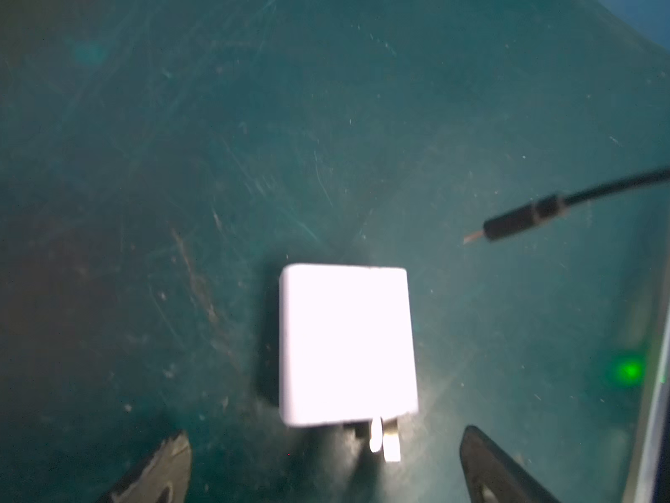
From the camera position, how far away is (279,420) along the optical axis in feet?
0.349

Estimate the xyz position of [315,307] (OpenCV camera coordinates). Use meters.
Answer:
(-0.007, 0.018, 0.096)

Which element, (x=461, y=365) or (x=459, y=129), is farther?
(x=459, y=129)

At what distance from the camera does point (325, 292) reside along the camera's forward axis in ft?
0.324

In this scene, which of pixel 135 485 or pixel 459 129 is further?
pixel 459 129

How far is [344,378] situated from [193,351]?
0.195 feet

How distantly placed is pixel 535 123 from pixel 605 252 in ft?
0.293

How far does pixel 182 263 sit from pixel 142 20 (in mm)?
114

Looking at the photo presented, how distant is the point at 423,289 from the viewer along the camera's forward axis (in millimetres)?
140

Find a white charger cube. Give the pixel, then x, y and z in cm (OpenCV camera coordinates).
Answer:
(346, 343), at (0.4, 3.0, 9.5)

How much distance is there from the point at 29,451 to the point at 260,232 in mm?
104

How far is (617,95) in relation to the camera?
23.4 centimetres

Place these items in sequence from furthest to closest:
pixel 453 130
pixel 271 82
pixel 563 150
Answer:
1. pixel 563 150
2. pixel 453 130
3. pixel 271 82

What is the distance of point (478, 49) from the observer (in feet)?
0.661

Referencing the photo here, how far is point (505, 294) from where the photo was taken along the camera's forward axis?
153 mm

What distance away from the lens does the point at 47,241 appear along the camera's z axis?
102 mm

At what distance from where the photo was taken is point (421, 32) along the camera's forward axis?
19.0 cm

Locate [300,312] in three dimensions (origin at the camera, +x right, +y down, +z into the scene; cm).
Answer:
(-1.2, 2.0, 9.5)

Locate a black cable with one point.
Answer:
(511, 224)
